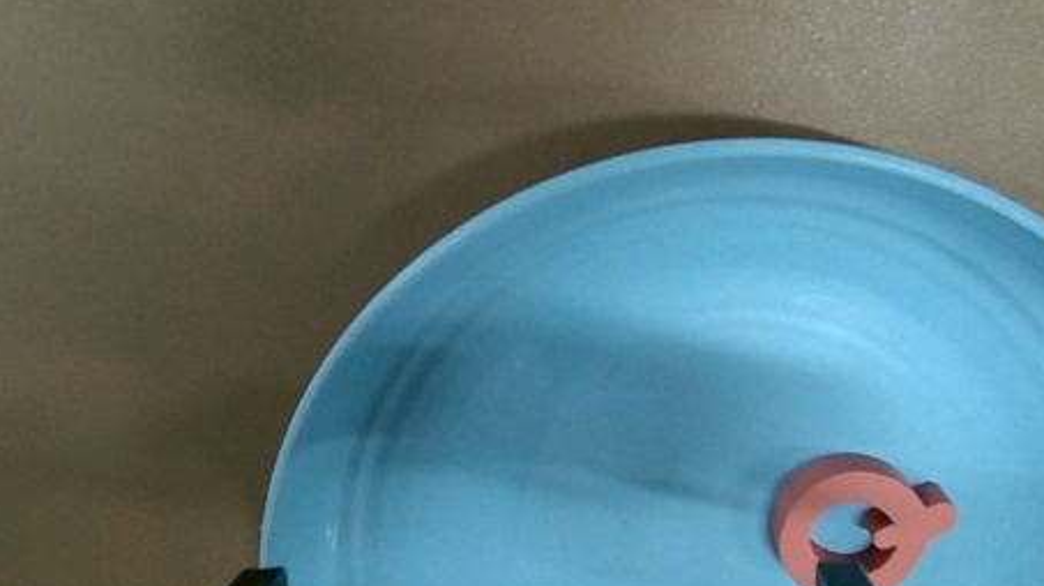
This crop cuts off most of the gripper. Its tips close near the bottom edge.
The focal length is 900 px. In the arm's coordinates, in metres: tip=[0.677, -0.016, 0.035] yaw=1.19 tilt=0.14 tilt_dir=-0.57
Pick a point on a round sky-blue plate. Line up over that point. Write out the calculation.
Round sky-blue plate: at (563, 386)
Going straight down, the gripper lands at: (567, 484)
Gap right in the image ≈ 0.000 m
Gap up in the image ≈ 0.024 m
Image right, in the arm's axes = (cos(yaw), sin(yaw)) = (cos(1.19), sin(1.19)) = (0.372, 0.928)
Image up, in the arm's axes = (-sin(yaw), cos(yaw)) = (-0.928, 0.372)
Move = gap right * image right + gap up * image up = 0.000 * (0.372, 0.928) + 0.024 * (-0.928, 0.372) = (-0.022, 0.009) m
Target = tip + move = (0.677, -0.016) + (-0.022, 0.009) = (0.655, -0.007) m
Length of the move = sqrt((-0.022)^2 + 0.009^2) = 0.024 m
Already lined up (within 0.02 m)? 0.024 >= 0.02, so no
